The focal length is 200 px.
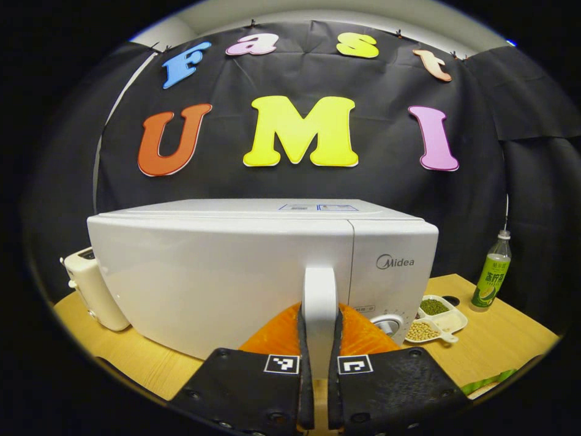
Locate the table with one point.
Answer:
(504, 340)

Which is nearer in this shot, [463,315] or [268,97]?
[463,315]

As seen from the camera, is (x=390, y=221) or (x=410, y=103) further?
(x=410, y=103)

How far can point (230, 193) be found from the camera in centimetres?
54.3

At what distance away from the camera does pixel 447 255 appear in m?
0.50

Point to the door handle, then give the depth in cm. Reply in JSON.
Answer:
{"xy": [320, 292], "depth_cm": 10.7}

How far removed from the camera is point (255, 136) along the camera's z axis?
0.53m

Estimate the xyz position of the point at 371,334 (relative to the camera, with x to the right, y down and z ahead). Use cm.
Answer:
(4.2, 7.4, 8.4)

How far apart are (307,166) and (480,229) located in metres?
0.69

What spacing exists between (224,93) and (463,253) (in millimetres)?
1058

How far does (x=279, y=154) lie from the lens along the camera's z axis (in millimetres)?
538

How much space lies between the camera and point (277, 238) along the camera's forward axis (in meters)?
0.12

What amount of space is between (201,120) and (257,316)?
2.114 ft

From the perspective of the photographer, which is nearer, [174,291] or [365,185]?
[174,291]

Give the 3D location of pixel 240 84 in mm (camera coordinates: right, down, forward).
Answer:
(-199, -516, 509)

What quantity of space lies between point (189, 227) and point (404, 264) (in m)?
0.16

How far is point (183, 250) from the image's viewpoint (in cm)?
13.3

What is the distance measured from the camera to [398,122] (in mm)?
506

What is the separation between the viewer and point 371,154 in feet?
1.74
